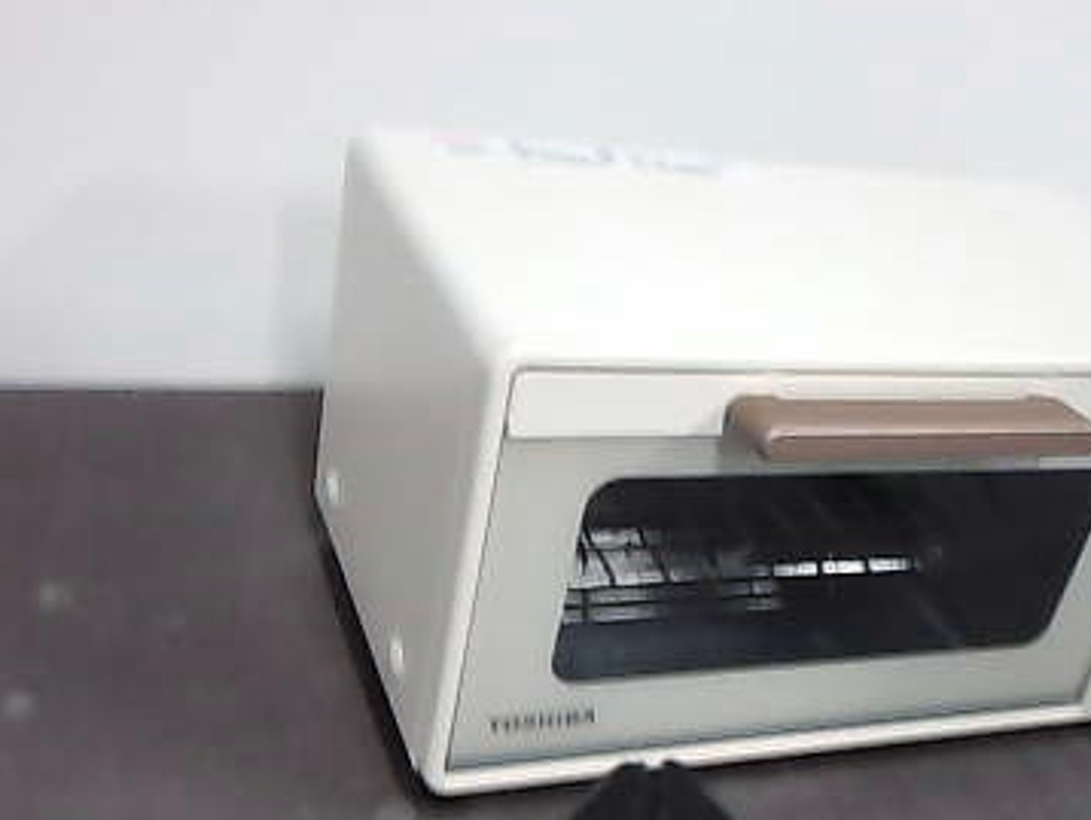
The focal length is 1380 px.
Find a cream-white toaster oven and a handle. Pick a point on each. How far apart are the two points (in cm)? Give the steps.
Cream-white toaster oven: pixel (723, 458), depth ≈ 45.9 cm
Handle: pixel (784, 428), depth ≈ 42.6 cm
Offset in the image plane ≈ 1.9 cm
Depth offset = 45.9 - 42.6 = 3.3 cm
Distance = √(offset in the image plane² + depth offset²) = √(1.9² + 3.3²) = 3.8 cm
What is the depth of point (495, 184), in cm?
53.0
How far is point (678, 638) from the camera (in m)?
0.505
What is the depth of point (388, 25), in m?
0.712
